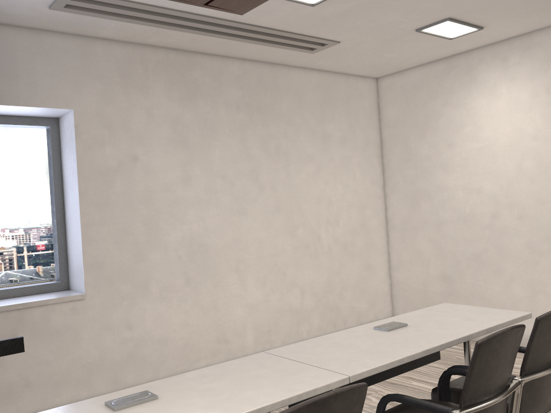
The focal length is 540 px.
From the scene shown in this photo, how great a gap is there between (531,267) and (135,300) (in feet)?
11.8

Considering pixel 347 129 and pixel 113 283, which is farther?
pixel 347 129

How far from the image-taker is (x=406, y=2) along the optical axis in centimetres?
395

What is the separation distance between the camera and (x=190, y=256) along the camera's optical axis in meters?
4.67

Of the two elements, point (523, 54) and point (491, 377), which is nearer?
point (491, 377)

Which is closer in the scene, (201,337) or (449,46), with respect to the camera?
(201,337)

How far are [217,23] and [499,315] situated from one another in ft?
9.47

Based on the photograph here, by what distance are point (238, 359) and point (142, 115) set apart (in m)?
2.61

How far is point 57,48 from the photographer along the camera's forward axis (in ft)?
13.2

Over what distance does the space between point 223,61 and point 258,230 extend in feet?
5.32

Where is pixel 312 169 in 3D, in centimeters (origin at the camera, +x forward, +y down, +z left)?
(563, -39, -38)

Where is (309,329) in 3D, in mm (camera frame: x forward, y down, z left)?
(5505, 1267, -349)

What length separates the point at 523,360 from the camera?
8.08 feet

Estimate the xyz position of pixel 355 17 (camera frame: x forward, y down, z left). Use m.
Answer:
(4.21, -1.48, -0.63)

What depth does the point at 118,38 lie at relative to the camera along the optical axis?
4280 mm

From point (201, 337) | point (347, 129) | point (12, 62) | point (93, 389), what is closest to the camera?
point (12, 62)

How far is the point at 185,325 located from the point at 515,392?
289cm

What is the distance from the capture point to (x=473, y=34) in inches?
191

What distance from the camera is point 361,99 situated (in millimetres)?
6154

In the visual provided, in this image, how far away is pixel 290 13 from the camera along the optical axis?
401 centimetres

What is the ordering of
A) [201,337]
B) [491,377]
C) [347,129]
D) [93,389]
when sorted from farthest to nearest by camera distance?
[347,129] → [201,337] → [93,389] → [491,377]

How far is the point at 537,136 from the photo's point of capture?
16.2 ft

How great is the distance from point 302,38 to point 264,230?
1.82 m
